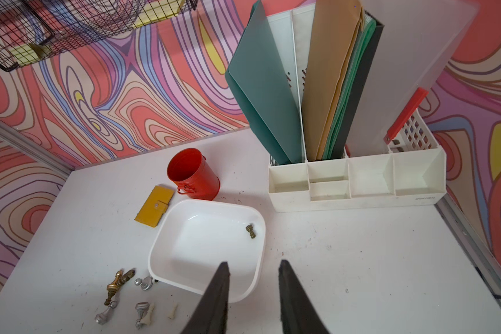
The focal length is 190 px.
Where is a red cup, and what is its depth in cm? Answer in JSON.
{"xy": [192, 182], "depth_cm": 46.7}
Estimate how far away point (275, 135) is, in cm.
39.4
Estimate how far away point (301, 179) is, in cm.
46.3
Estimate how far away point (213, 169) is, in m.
0.600
